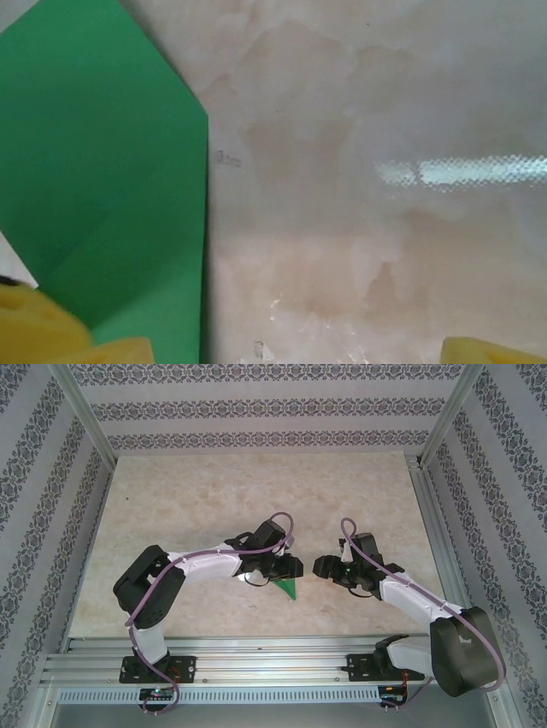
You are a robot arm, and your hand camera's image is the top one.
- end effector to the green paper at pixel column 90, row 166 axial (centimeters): 11
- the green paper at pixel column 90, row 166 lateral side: left
